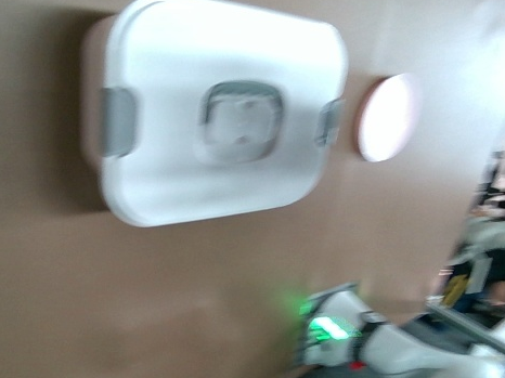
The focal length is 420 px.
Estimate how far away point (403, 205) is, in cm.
113.4
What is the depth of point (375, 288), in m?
1.25
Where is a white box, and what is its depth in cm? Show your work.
Pixel: (185, 177)
Opposite edges: (216, 217), (229, 2)
Apparent span = √((229 − 216)² + (217 − 2)²) = 215 px
True span ≈ 24.2 cm
Distance from the camera = focal length × true span / apparent span = 420 × 24.2 / 215 = 47.3 cm
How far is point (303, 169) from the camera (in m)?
0.59
